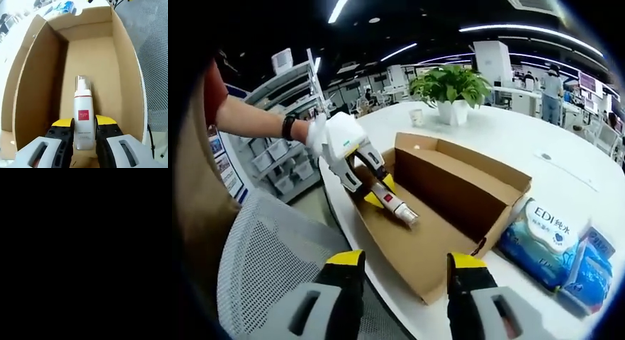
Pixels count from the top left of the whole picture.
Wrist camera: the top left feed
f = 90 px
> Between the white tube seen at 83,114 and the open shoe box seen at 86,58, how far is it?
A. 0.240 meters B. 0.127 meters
B
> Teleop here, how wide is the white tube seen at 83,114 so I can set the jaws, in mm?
26 millimeters
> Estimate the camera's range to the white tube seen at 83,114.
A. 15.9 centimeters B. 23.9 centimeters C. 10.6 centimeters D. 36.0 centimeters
C
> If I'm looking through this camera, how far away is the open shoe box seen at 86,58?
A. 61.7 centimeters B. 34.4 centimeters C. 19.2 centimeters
C
